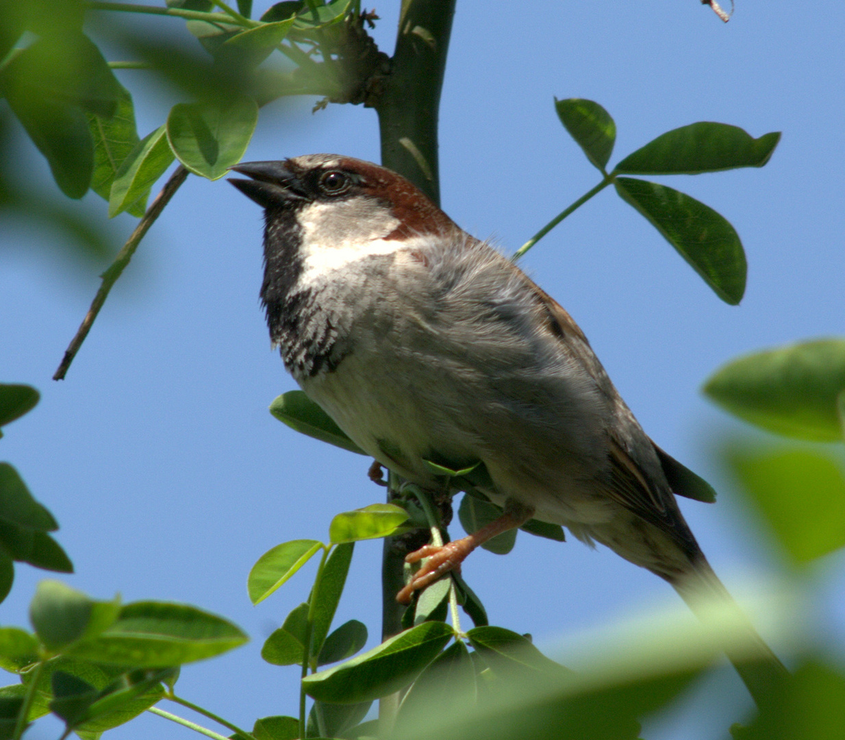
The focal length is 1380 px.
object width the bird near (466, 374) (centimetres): 5
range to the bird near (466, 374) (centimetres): 29
